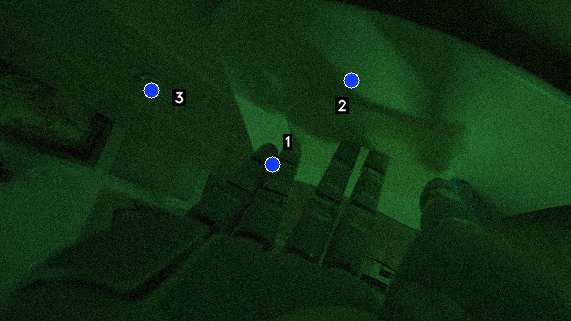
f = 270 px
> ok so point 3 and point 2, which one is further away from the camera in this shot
The more distant is point 3.
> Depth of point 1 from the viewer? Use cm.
13.5 centimeters, roughly.
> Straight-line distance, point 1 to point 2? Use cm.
About 5.1 centimeters apart.
